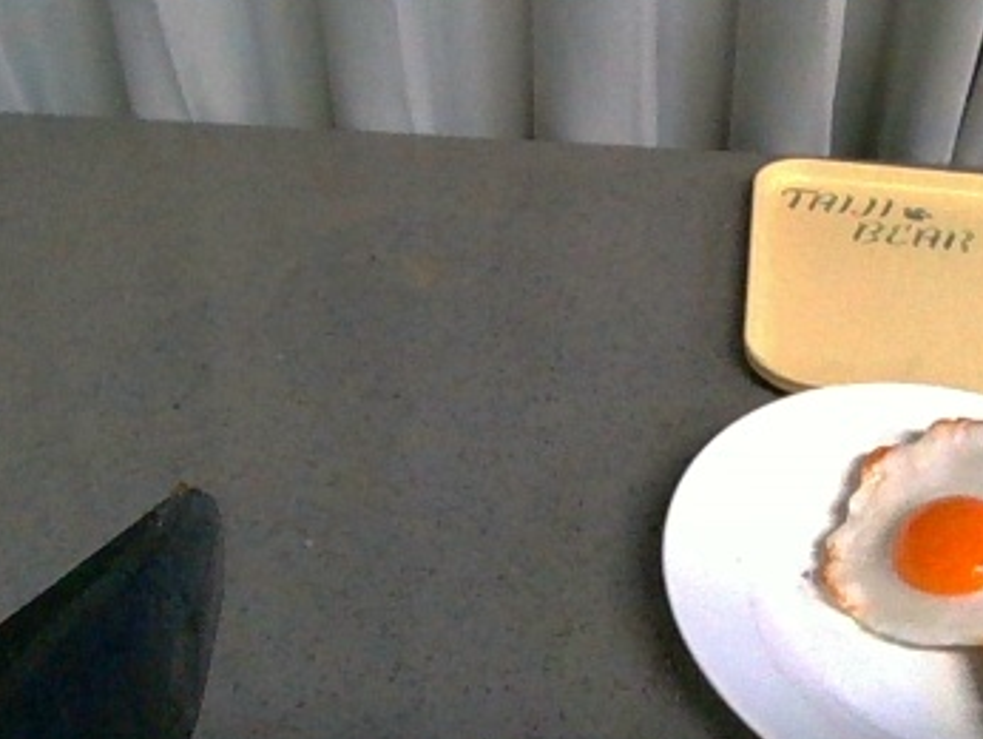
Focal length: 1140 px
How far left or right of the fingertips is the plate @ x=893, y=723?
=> 9.5 centimeters to the right.
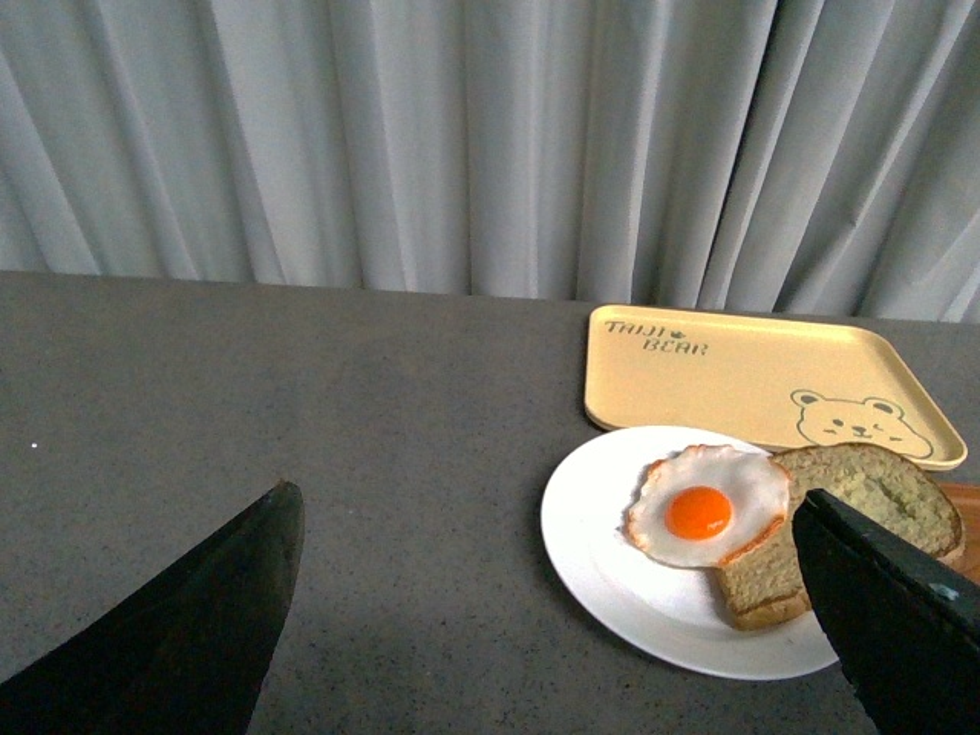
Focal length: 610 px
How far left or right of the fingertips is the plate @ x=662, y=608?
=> 9.3 centimeters to the right.
